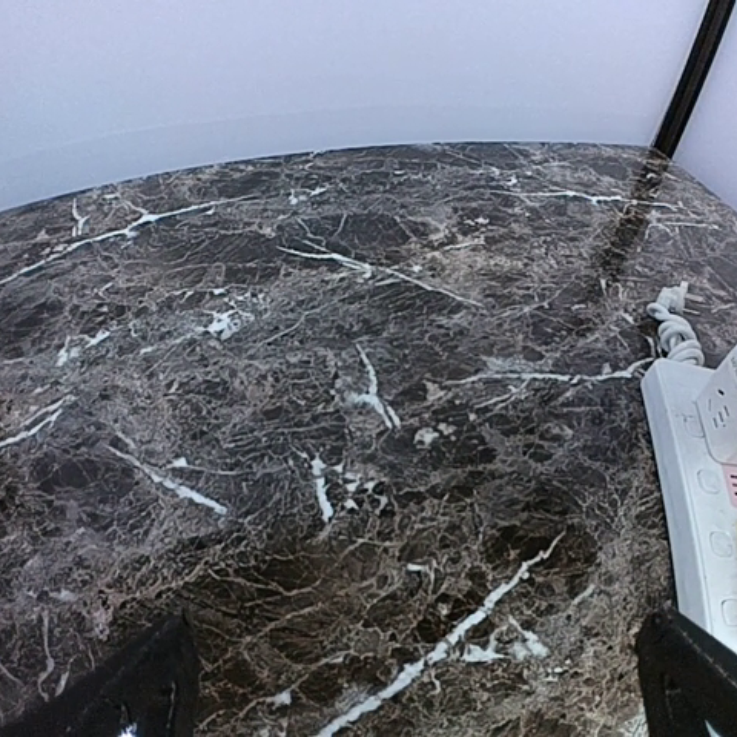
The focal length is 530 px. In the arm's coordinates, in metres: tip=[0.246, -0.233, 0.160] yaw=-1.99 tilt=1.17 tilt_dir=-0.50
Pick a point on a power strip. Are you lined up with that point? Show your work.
Power strip: at (720, 507)
Going straight down, the gripper lands at: (362, 716)
Error right in the image ~ 0.204 m
Error up in the image ~ 0.100 m
Image right, in the arm's axes = (cos(yaw), sin(yaw)) = (cos(-1.99), sin(-1.99)) = (-0.407, -0.913)
Image up, in the arm's axes = (-sin(yaw), cos(yaw)) = (0.913, -0.407)
Move = error right * image right + error up * image up = 0.204 * (-0.407, -0.913) + 0.100 * (0.913, -0.407) = (0.008, -0.227) m
New position = tip + move = (0.246, -0.233) + (0.008, -0.227) = (0.254, -0.460) m
Distance to move = sqrt(0.008**2 + (-0.227)**2) = 0.227 m
Lined up (within 0.02 m)? 0.227 >= 0.02, so no
